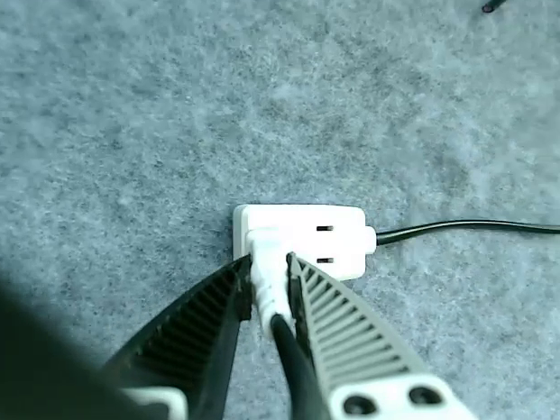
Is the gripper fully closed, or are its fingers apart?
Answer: Partly open, fingers slightly apart
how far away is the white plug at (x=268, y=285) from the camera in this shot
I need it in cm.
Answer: 11.4 cm
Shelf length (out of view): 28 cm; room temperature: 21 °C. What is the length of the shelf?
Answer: 28 cm
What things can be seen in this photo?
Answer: Gripper fingers, white power strip, white plug, black cords, grey speckled surface
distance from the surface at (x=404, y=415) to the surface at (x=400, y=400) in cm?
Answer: 0.2 cm
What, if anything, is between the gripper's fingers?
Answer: A white plug with a dark cord is between the fingers.
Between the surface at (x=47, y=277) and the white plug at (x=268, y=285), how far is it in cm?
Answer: 10.2 cm
